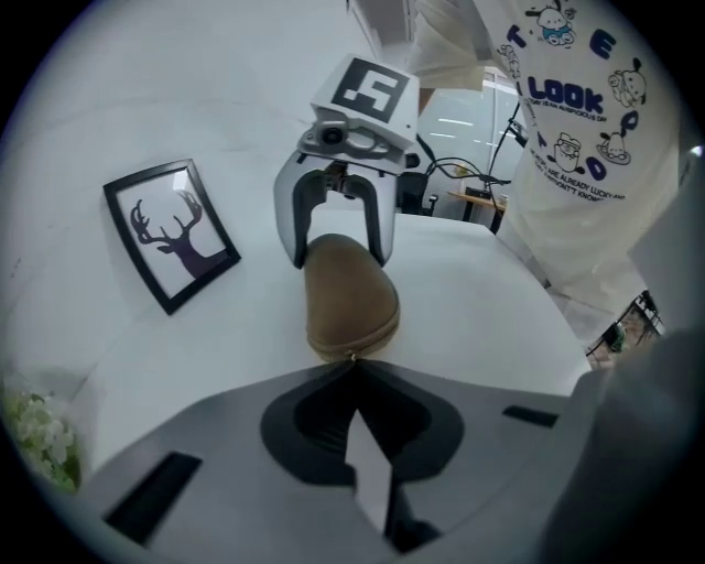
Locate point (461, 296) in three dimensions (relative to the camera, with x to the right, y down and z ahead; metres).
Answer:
(0.129, 0.018, 0.180)

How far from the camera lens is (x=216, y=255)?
0.229 m

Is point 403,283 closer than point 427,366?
No

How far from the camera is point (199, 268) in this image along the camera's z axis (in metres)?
0.202

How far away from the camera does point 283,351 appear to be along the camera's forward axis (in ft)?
0.440

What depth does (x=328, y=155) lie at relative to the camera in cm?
12.7

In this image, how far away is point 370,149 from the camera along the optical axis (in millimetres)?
122

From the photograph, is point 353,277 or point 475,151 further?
point 475,151

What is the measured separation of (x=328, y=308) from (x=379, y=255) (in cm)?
7.7

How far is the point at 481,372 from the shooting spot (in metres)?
0.106

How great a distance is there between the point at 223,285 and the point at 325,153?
0.738 feet

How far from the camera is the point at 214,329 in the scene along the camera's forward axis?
0.485 feet

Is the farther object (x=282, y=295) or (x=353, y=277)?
(x=282, y=295)

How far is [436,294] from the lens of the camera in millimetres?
185

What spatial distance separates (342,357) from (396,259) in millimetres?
196

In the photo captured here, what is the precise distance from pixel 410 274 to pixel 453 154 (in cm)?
229.5

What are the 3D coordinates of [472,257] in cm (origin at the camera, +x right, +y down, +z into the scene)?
(21.0, -4.4, 25.7)

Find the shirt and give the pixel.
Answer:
[600,166]
